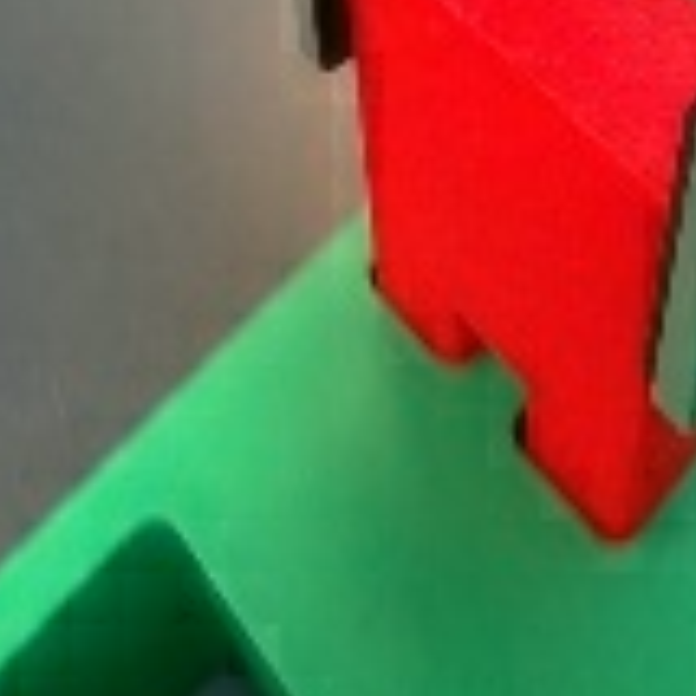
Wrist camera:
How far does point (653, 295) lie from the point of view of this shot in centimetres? Around 12.8 centimetres.
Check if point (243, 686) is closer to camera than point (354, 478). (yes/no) No.
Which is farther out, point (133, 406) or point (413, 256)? Point (133, 406).
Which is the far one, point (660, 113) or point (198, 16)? Point (198, 16).
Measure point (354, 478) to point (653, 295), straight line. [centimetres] Around 6.6 centimetres.
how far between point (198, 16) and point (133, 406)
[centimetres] Around 10.3 centimetres.
